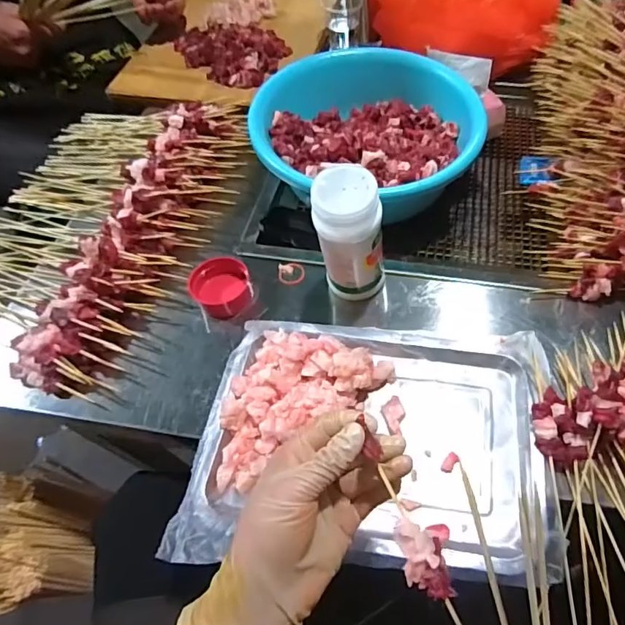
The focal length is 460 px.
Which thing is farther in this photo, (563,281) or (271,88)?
(271,88)

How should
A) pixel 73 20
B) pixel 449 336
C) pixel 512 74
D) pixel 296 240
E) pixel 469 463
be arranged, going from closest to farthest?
pixel 469 463 < pixel 449 336 < pixel 296 240 < pixel 512 74 < pixel 73 20

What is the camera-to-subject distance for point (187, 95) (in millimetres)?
761

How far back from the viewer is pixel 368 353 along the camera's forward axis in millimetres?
464

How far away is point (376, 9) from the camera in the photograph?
74.7 cm

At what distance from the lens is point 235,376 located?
0.48 metres

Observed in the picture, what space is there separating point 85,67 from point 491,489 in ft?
3.08

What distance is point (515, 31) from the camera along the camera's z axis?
65.4 centimetres

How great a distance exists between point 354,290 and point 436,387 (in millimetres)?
146

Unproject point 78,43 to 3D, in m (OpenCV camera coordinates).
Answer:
(-0.400, -0.473, 0.865)

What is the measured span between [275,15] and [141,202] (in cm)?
50.5

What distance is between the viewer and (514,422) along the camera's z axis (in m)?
0.42

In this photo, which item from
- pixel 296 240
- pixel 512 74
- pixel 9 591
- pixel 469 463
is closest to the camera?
pixel 469 463

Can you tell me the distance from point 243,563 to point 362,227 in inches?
10.83

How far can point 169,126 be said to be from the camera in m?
0.67

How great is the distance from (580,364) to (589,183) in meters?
0.22

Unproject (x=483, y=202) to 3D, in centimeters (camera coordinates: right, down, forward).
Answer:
(29.6, -19.0, 74.6)

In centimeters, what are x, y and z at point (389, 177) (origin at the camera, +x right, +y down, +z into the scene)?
(9.8, -16.5, 54.9)

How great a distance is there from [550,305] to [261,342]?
328 millimetres

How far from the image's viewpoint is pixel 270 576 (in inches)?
10.18

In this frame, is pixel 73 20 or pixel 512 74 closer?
pixel 512 74

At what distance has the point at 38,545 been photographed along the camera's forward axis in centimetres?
71.2

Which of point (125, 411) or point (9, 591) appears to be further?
point (9, 591)
